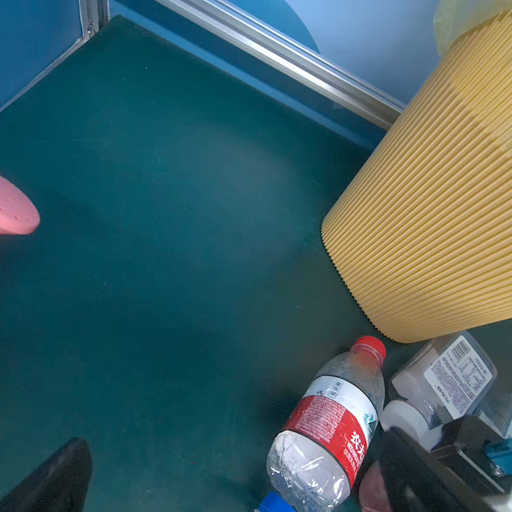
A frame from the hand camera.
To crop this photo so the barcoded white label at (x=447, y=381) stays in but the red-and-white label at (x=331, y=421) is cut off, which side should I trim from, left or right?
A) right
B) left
B) left
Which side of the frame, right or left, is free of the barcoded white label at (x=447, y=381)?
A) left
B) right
A) left
